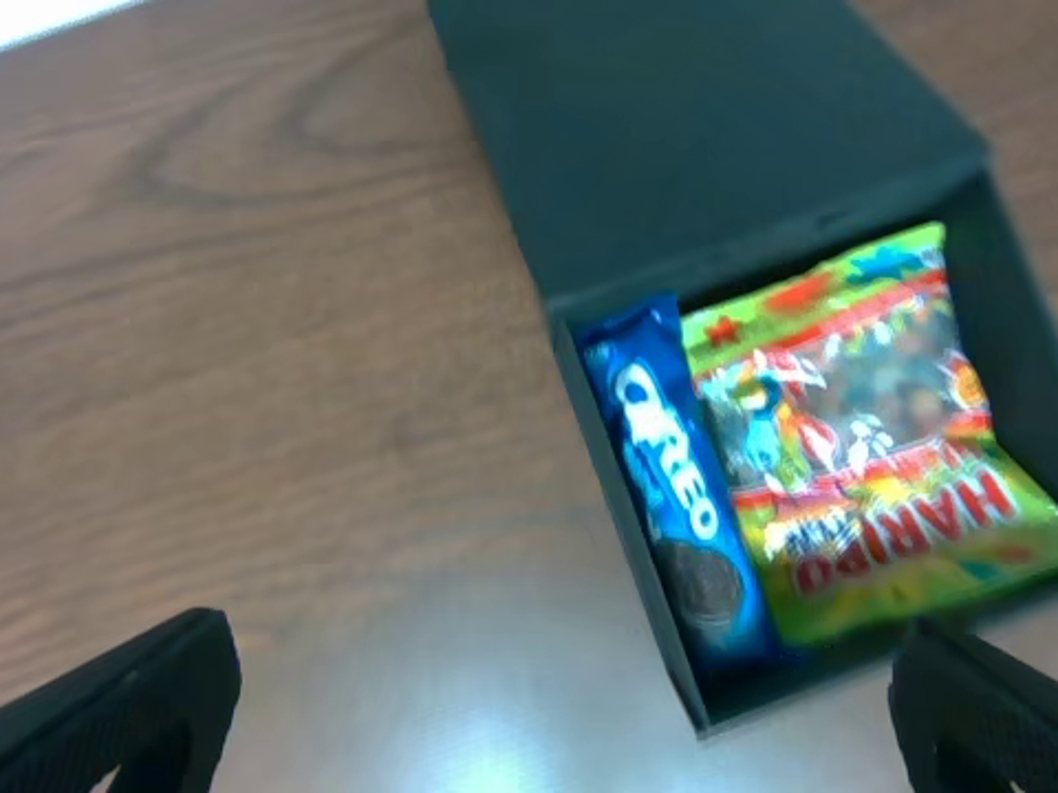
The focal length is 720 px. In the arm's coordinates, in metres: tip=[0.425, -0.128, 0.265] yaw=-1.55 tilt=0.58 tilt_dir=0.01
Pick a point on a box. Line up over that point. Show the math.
Box: at (717, 135)
Where the gripper would land: (554, 527)
Gap right in the image ≈ 0.073 m
Gap up in the image ≈ 0.181 m
Image right, in the arm's axes = (cos(yaw), sin(yaw)) = (cos(-1.55), sin(-1.55)) = (0.021, -1.000)
Image up, in the arm's axes = (-sin(yaw), cos(yaw)) = (1.000, 0.021)
Move = gap right × image right + gap up × image up = 0.073 × (0.021, -1.000) + 0.181 × (1.000, 0.021) = (0.183, -0.069) m
New position = tip + move = (0.425, -0.128) + (0.183, -0.069) = (0.608, -0.197) m
Length of the move = √(0.183² + (-0.069)²) = 0.196 m
Lined up before the move (within 0.02 m)? 0.196 ≥ 0.02, so no
